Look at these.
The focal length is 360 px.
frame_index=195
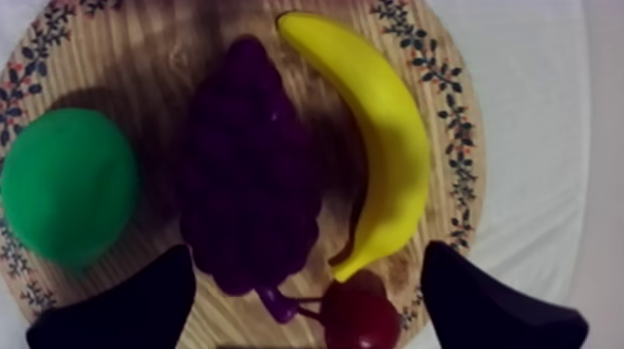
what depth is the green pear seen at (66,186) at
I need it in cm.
10.0

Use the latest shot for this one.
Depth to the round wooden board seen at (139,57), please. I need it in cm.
13.6

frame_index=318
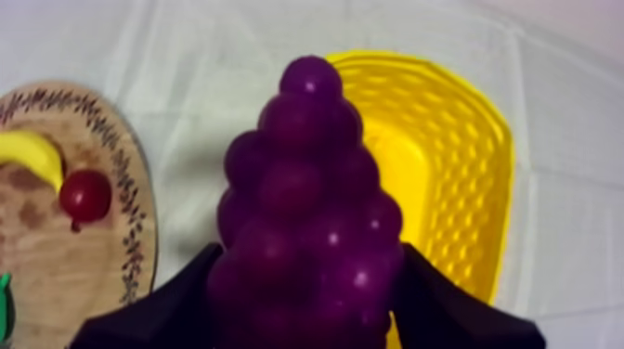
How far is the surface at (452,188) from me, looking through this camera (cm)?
30.7

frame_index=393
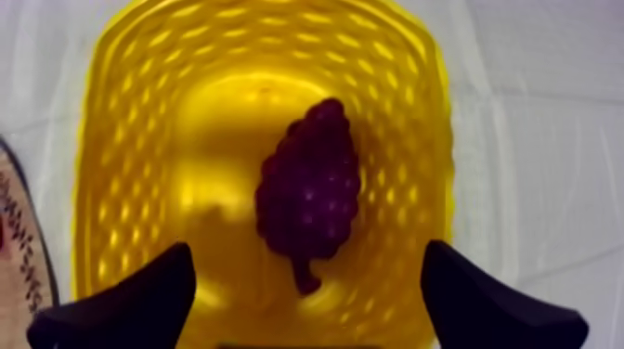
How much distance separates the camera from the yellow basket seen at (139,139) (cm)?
19.6

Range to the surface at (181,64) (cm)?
21.5

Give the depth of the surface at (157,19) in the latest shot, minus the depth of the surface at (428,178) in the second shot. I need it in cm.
-16.4

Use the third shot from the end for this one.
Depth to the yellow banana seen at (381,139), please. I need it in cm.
15.3

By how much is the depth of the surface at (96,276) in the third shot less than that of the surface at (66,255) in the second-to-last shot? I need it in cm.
13.2

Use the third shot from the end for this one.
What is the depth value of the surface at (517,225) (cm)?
24.1

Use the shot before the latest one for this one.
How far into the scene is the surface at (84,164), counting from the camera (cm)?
29.4

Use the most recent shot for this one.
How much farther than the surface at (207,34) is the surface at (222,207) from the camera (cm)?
4.1

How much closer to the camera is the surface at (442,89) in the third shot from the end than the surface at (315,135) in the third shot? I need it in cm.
4.1

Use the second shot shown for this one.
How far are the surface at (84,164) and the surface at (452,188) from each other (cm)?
34.6

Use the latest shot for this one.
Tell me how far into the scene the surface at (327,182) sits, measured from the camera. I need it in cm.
20.7

